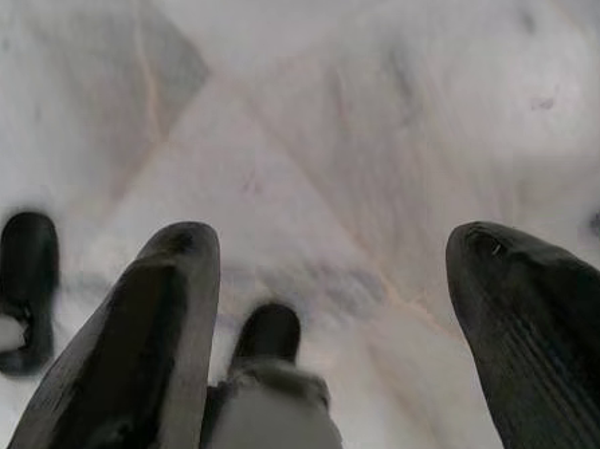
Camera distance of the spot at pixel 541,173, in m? 0.694 meters
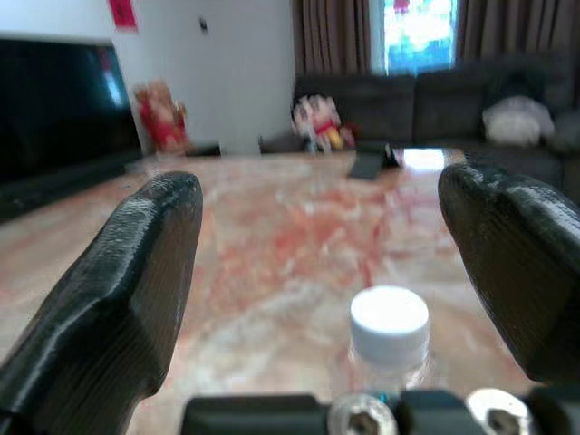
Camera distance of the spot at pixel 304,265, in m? 0.433 meters
